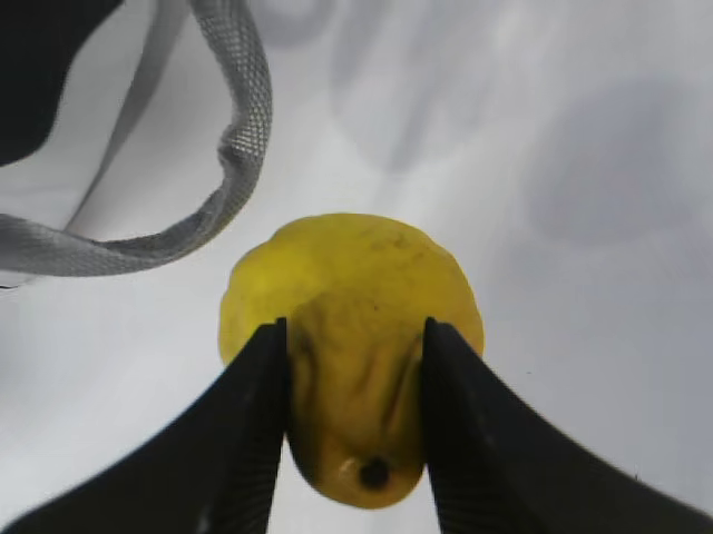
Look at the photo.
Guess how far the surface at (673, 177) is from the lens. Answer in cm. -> 28.6
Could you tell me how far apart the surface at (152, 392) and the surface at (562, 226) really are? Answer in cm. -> 24.2
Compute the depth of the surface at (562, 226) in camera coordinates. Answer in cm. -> 28.9
